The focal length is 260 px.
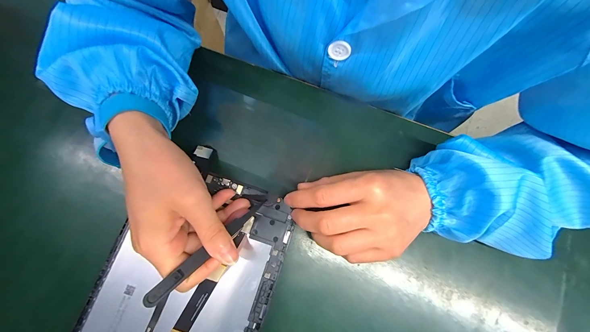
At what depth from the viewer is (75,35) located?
0.195 meters

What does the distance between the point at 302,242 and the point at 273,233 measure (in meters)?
0.040

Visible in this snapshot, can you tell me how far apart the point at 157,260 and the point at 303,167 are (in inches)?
6.49

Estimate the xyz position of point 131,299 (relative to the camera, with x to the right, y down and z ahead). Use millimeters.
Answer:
(-144, 118, 226)

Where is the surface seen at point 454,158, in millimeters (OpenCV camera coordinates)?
(138, -7, 222)

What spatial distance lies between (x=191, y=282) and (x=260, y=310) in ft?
0.239

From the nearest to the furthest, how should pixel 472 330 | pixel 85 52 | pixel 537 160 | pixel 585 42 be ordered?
1. pixel 585 42
2. pixel 85 52
3. pixel 537 160
4. pixel 472 330

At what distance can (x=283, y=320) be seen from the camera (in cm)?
24.7

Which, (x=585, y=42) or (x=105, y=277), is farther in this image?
(x=105, y=277)

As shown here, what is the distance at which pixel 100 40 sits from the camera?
199mm

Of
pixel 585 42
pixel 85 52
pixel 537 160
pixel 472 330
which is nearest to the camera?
pixel 585 42

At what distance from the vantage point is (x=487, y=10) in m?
0.166

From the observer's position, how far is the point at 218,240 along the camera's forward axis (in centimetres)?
18.8

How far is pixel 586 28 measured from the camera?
6.05 inches

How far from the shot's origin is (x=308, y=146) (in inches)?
11.55

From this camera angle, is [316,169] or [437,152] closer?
[437,152]

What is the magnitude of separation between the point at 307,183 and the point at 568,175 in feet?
0.724

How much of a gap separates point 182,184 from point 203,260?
0.060 metres

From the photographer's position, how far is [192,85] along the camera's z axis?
0.244m

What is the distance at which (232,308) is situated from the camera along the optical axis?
227 millimetres

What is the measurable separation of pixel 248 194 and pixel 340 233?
0.097 meters

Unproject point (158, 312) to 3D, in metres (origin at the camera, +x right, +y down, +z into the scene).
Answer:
(-0.120, 0.129, 0.224)

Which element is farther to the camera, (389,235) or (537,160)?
(537,160)
